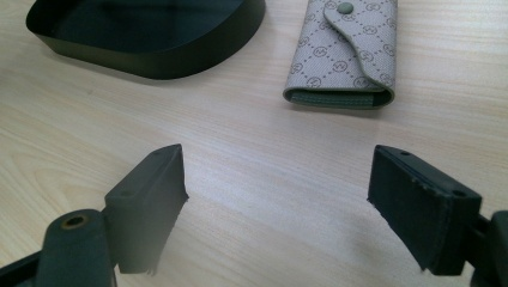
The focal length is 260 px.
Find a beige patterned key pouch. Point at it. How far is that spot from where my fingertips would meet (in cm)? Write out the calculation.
Where the fingertips would meet: pixel (274, 158), depth: about 11.2 cm
Beige patterned key pouch: pixel (340, 78), depth: about 15.4 cm
Ahead = object depth - fingertip depth = 15.4 - 11.2 = 4.2 cm
Right of the fingertips: about 4.3 cm
Down from the fingertips: about -4.5 cm
Distance = sqrt(ahead^2 + right^2 + down^2) = sqrt(4.2^2 + 4.3^2 + (-4.5)^2) = 7.5 cm
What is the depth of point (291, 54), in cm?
20.2
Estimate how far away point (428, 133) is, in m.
0.14
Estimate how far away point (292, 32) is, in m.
0.21
